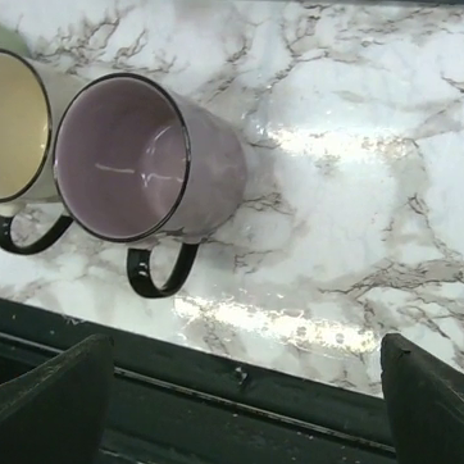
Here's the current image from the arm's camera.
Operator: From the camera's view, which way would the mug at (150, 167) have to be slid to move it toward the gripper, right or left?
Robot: Right.
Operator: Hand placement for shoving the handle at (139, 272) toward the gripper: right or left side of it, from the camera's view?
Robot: Left.
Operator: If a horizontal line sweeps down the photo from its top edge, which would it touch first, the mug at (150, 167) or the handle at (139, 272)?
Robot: The mug.
